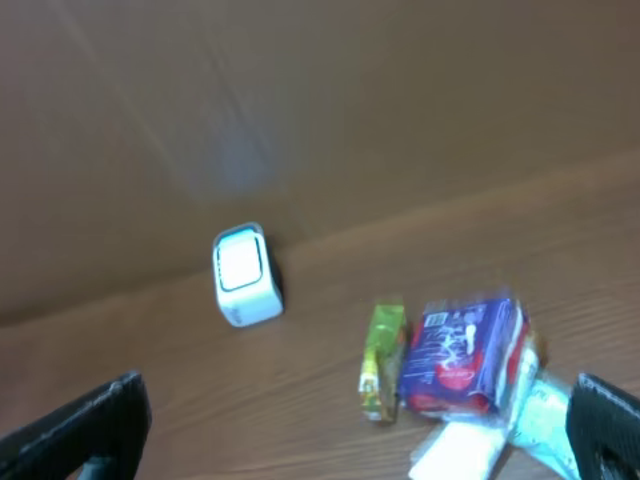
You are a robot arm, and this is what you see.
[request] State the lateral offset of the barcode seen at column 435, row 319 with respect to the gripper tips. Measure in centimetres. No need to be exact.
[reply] Roughly 9 cm right.
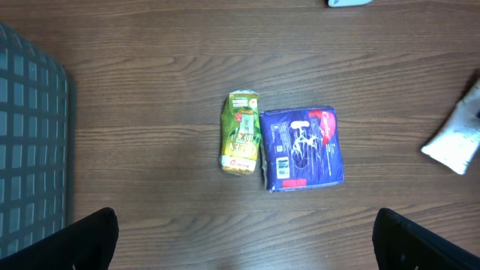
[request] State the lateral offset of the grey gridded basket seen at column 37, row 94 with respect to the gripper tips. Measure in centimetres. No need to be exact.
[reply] Roughly 28 cm left.
